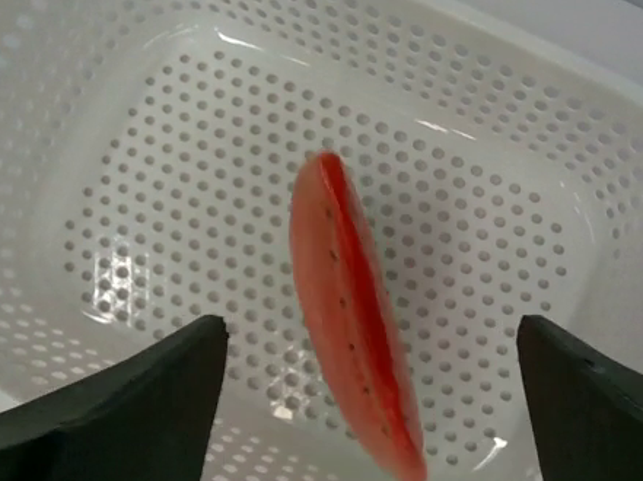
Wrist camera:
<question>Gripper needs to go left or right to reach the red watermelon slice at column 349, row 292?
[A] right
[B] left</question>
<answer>B</answer>
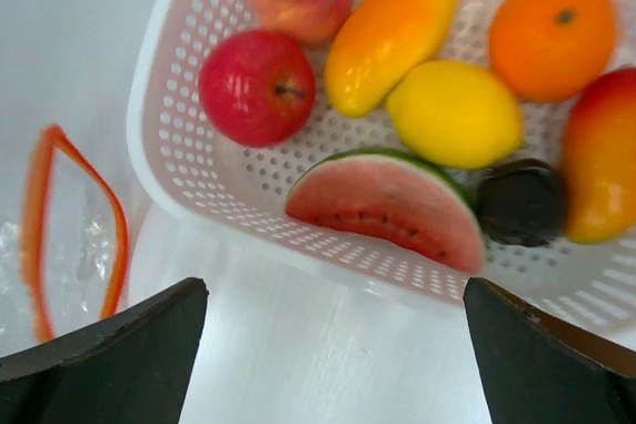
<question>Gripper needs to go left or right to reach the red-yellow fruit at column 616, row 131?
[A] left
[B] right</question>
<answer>B</answer>
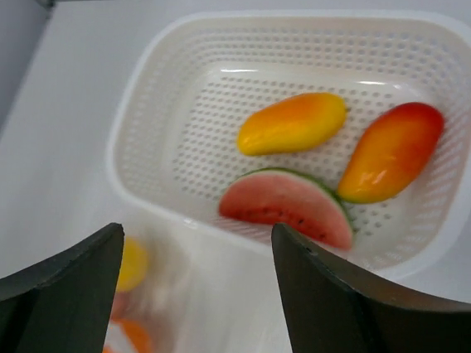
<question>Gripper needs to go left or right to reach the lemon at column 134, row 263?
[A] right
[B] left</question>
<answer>B</answer>
